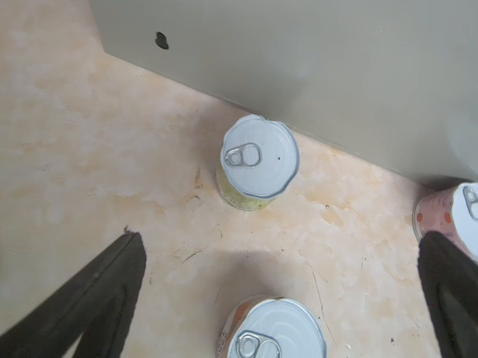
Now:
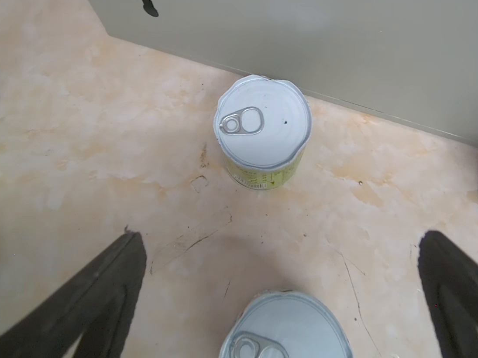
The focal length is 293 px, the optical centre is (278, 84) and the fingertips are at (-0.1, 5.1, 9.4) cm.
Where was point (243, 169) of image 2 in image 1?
[243, 197]
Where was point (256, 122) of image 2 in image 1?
[255, 157]
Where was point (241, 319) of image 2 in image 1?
[244, 321]
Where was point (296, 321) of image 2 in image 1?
[286, 321]
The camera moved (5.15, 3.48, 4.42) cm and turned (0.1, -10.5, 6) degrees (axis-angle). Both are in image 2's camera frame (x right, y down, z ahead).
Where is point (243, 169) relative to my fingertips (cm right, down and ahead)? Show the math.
In image 1: (243, 197)
Lens distortion: small
Without the rotation = (243, 197) rotated by (-0.1, 10.5, -6) degrees = (309, 198)
Shift in x = 309 - 243 = 66 px
Pixels from centre = 309 - 278 = 31 px
Depth = (focal length * move right - pixels from centre * move ahead) / shift = (293 * 5.15 - 31 * 4.42) / 66 = (1508.95 - 137.02) / 66 = 1371.93 / 66 = 20.8 cm
Right of the camera ≈ -2.5 cm
Down from the camera ≈ 5.7 cm
Offset = (right, down, depth) - fingertips = (-2.5, 5.7, 20.8) - (-0.1, 5.1, 9.4) = (-2.4, 0.6, 11.4) cm
Is that point where the fingertips would close? no
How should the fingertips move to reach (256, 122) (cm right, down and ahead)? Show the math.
In image 1: (255, 157)
Lens distortion: small
Without the rotation = (255, 157) rotated by (-0.1, 10.5, -6) degrees = (317, 157)
Shift in x = 317 - 256 = 61 px
Pixels from centre = 317 - 278 = 39 px
Depth = (focal length * move right - pixels from centre * move ahead) / shift = (293 * 5.15 - 39 * 4.42) / 61 = (1508.95 - 172.38) / 61 = 1336.57 / 61 = 21.9 cm
Right of the camera ≈ -1.7 cm
Down from the camera ≈ 2.7 cm
Offset = (right, down, depth) - fingertips = (-1.7, 2.7, 21.9) - (-0.1, 5.1, 9.4) = (-1.6, -2.4, 12.5) cm
Is that point where the fingertips would close? no
